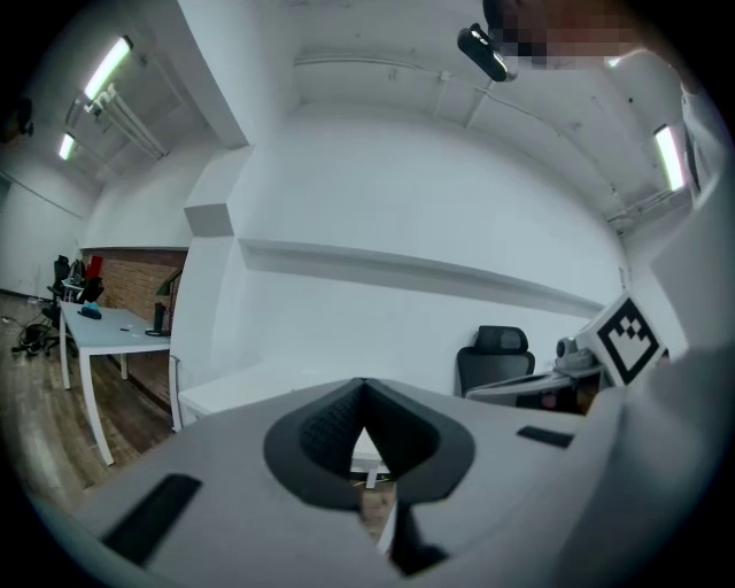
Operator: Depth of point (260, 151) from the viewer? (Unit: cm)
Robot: 83.8
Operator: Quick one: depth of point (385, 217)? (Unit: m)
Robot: 0.935
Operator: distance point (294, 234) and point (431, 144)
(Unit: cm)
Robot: 126.9
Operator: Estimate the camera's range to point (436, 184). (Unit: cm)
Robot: 100.1
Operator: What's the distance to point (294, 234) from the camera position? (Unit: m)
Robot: 0.891
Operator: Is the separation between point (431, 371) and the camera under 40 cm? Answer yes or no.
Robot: No
